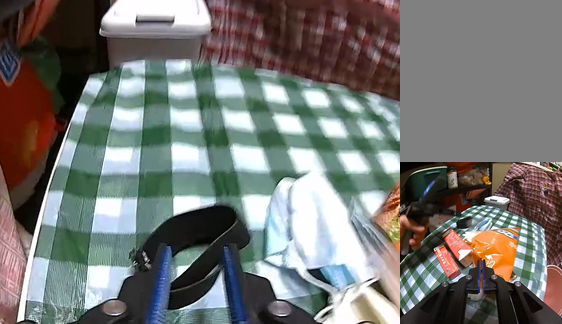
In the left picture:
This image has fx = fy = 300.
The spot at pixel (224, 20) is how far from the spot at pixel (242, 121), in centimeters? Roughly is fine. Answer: 44 cm
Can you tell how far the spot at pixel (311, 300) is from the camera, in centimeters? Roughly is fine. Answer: 17 cm
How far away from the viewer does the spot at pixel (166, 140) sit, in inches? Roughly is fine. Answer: 11 in
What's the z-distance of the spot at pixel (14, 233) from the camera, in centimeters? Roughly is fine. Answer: 30 cm
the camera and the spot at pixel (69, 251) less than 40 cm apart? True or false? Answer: true
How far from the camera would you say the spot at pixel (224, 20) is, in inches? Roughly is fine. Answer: 25 in
